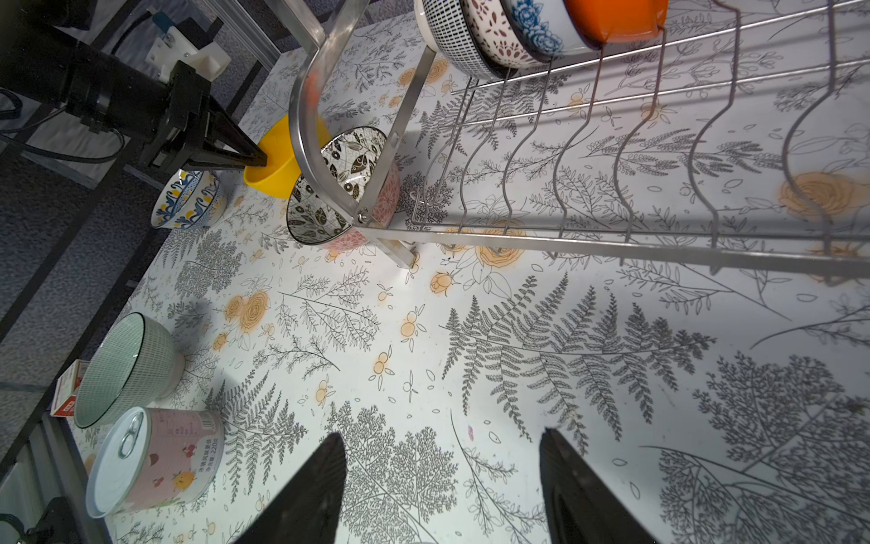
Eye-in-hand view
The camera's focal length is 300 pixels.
Would the blue-patterned bowl at 548,35 remain out ahead of the end effector after it moves 8cm forward? Write 1 for yes and 0 for no.
1

After going 20cm forward, am I still short of the orange bowl at 611,21? Write 1 for yes and 0 for no.
0

Is the target, the orange bowl at 611,21, left or right of where the fingers are?
right

quick check: the green bowl at 137,363 left or right of the tool tip
left

How far do the fingertips need to slide left or right to match up with the blue-patterned bowl at 548,35, in centimetres? A rough figure will do. Digits only. Use signs: + is left.
-6

